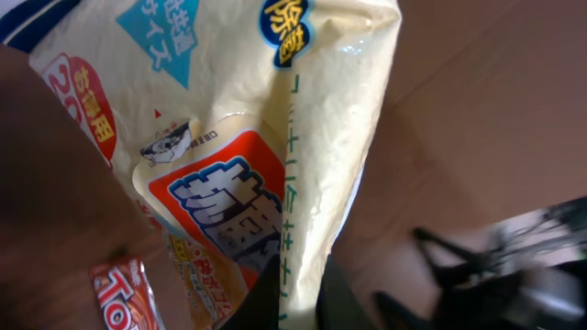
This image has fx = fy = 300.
In the real scene, the spot at (244,192) and the spot at (196,96) are separated by 2.9 centimeters, point to point.
The vector from the spot at (177,197) to the spot at (394,77) has a length of 77.0 centimeters.
Looking through the camera, the spot at (177,197) is about 8.9 centimeters away.
The additional distance from the camera to the spot at (521,32), beyond the spot at (244,192), is 52.2 centimeters.
In this photo, of the spot at (217,148) and the spot at (100,250), the one closer to the camera is the spot at (217,148).
The spot at (394,77) is at a depth of 76.2 centimeters.
The depth of the spot at (196,96) is 8.0 centimeters.
